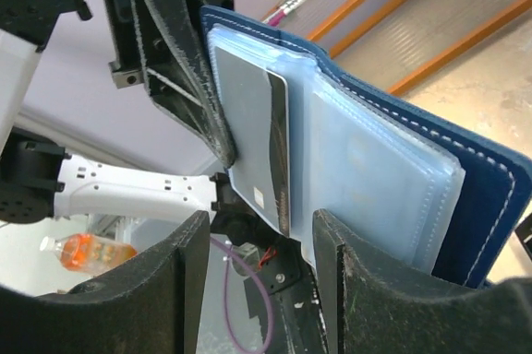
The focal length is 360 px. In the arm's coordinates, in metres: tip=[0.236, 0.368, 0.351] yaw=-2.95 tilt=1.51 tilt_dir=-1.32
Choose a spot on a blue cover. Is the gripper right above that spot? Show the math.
Blue cover: pixel (501, 180)
Where the gripper would land: (493, 332)
Error right in the image ≈ 0.084 m
Error up in the image ≈ -0.022 m, ignoring height (the point only appears above the landing spot because of the viewpoint)
Image right, in the arm's axes = (cos(yaw), sin(yaw)) = (cos(-2.95), sin(-2.95)) = (-0.982, -0.190)
Image up, in the arm's axes = (-sin(yaw), cos(yaw)) = (0.190, -0.982)
Move = error right * image right + error up * image up = 0.084 * (-0.982, -0.190) + (-0.022) * (0.190, -0.982) = (-0.087, 0.006) m
Goal = tip + move = (0.236, 0.368) + (-0.087, 0.006) = (0.149, 0.374) m
Length of the move = sqrt((-0.087)^2 + 0.006^2) = 0.087 m
Lined up (within 0.02 m)? 0.087 >= 0.02, so no
